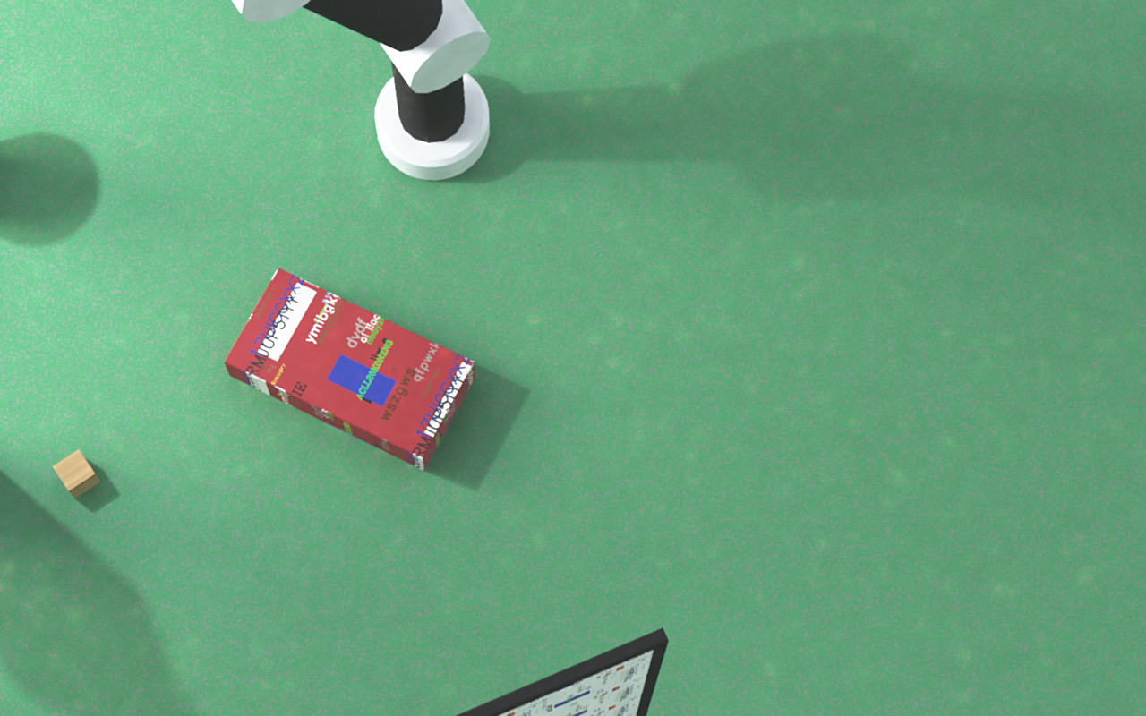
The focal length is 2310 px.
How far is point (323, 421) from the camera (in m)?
1.776
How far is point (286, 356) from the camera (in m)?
1.757
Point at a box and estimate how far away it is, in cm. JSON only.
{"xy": [351, 369], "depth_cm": 175.4}
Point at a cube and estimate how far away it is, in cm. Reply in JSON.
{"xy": [76, 473], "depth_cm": 173.8}
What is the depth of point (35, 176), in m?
1.837
